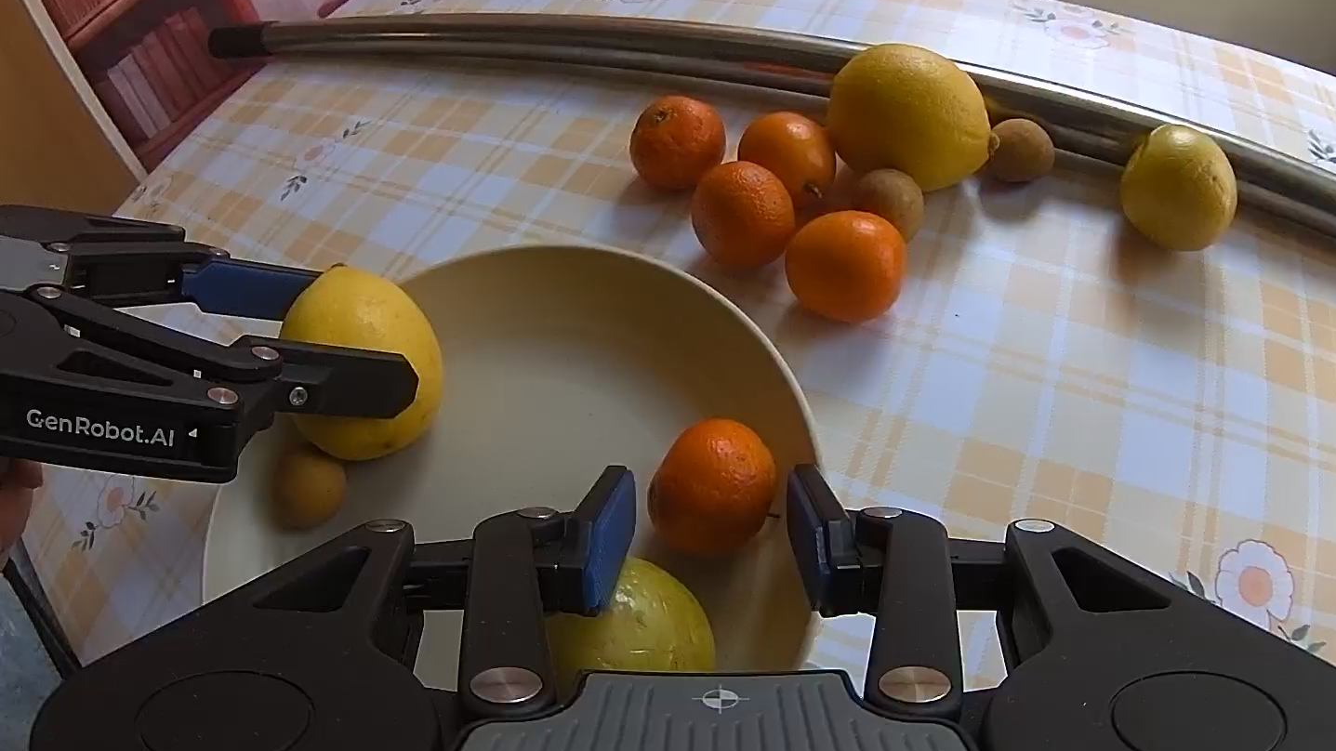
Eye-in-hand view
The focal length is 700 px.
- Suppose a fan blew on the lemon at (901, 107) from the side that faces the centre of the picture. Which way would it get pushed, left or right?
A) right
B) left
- A
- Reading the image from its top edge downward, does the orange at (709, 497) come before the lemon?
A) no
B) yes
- A
